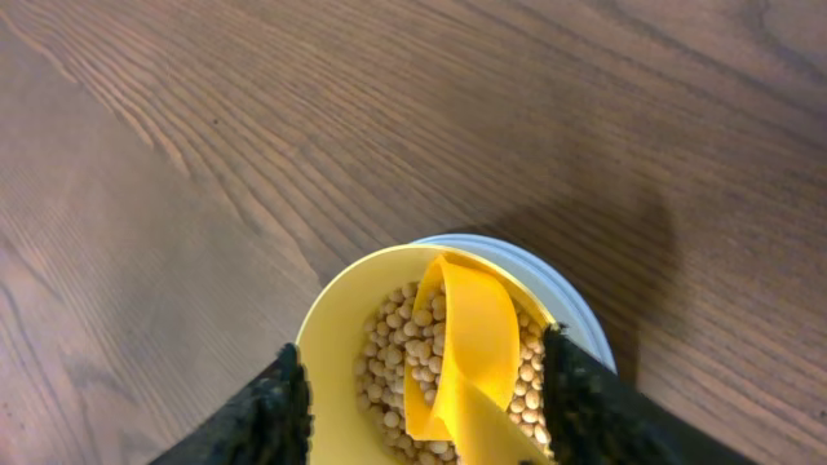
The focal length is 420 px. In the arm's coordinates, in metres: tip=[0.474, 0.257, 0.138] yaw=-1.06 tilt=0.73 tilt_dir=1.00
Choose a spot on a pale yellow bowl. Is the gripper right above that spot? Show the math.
Pale yellow bowl: pixel (331, 333)
Where the gripper would land: (469, 362)
Error right in the image ≈ -0.068 m
Error up in the image ≈ 0.007 m
Image right, in the arm's axes = (cos(yaw), sin(yaw)) = (cos(-1.06), sin(-1.06)) = (0.489, -0.872)
Image up, in the arm's axes = (-sin(yaw), cos(yaw)) = (0.872, 0.489)
Move = error right · image right + error up · image up = -0.068 · (0.489, -0.872) + 0.007 · (0.872, 0.489) = (-0.027, 0.063) m
Target = tip + move = (0.474, 0.257) + (-0.027, 0.063) = (0.447, 0.320) m
Length of the move = √((-0.027)² + 0.063²) = 0.069 m
Lined up (within 0.02 m)? 0.069 ≥ 0.02, so no
